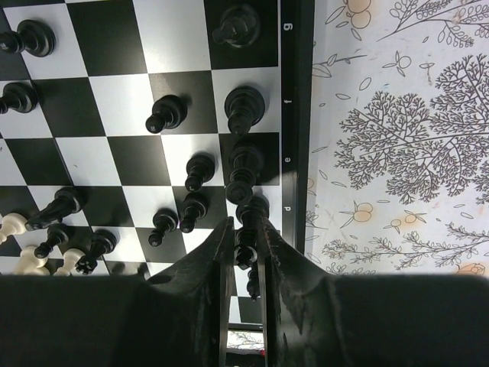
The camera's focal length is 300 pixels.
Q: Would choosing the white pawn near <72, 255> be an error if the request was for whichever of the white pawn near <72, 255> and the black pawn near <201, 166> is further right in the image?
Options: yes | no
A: yes
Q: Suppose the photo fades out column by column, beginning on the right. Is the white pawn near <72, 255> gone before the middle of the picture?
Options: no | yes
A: no
